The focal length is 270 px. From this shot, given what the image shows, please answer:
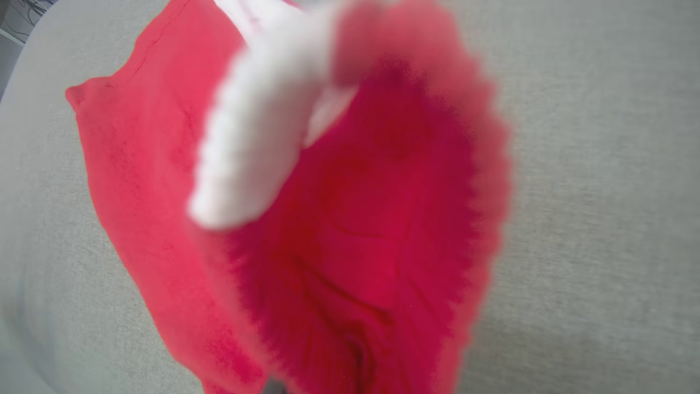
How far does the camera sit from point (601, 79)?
0.353 feet

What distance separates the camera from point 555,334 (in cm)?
9.8

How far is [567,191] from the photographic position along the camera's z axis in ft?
0.342

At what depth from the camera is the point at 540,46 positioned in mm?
120

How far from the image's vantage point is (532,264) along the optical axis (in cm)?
10.4

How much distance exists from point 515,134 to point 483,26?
62 mm

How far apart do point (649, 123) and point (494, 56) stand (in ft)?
0.223

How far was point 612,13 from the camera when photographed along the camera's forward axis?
0.365 feet

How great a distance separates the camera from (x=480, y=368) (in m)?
0.105

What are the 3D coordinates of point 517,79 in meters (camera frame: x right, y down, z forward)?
(0.076, -0.063, 0.120)

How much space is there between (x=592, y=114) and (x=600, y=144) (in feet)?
0.045

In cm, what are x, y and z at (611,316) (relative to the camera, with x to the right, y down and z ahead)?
(9.3, 3.5, 9.2)

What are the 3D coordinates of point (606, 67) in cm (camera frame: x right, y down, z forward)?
(10.8, -6.4, 10.8)

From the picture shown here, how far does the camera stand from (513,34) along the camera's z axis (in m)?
0.125

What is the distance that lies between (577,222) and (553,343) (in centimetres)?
4.6

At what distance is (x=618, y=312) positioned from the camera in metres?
0.092

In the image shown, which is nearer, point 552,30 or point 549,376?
point 549,376

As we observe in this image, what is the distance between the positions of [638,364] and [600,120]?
0.301ft

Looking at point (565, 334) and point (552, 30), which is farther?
point (552, 30)
